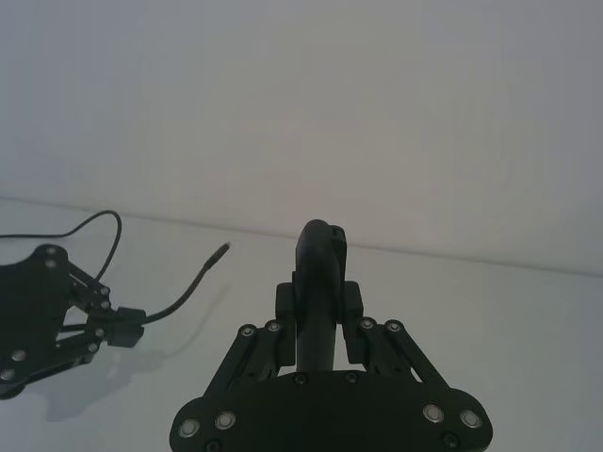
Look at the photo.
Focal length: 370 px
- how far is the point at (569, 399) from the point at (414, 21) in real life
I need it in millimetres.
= 413
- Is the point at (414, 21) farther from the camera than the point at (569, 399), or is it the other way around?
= point at (414, 21)
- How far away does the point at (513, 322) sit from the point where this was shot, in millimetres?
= 421
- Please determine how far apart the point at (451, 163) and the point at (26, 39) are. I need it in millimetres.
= 619
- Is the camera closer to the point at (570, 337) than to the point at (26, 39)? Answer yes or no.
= yes
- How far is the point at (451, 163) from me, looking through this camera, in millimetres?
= 476
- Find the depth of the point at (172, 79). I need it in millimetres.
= 505
